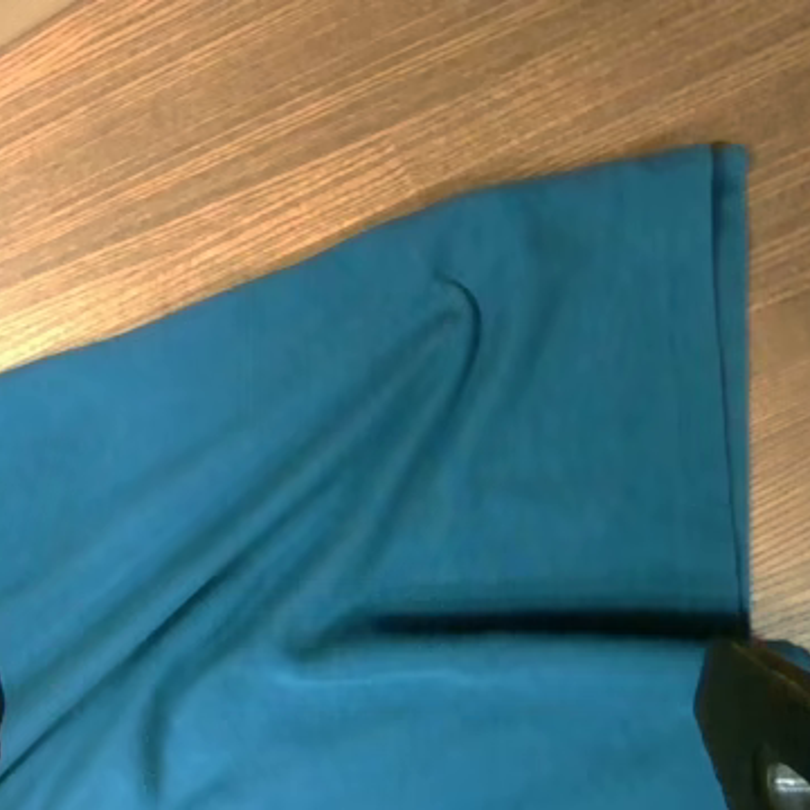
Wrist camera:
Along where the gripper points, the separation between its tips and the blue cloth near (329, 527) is 212 millimetres.
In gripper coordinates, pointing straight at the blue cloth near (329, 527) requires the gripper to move down.
